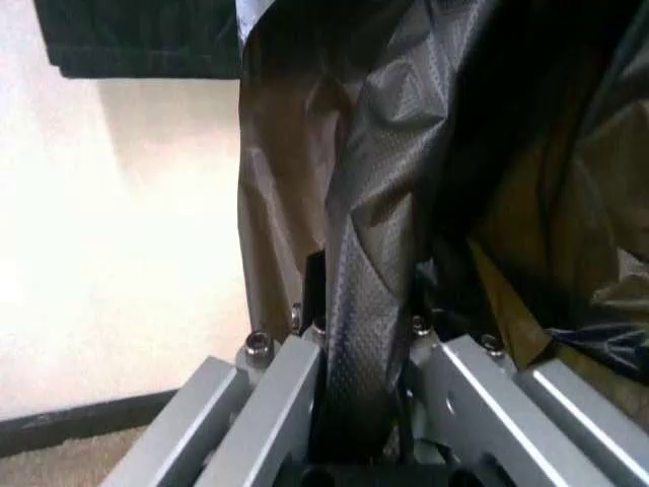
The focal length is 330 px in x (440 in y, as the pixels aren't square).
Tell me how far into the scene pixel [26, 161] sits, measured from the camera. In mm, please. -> Approx. 269 mm
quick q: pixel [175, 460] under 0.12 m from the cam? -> Yep
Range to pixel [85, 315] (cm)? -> Approx. 36.6 cm
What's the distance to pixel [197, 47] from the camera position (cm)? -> Approx. 22.4 cm
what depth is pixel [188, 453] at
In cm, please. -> Approx. 6.5 cm
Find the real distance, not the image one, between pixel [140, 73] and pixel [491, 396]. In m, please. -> Approx. 0.245 m
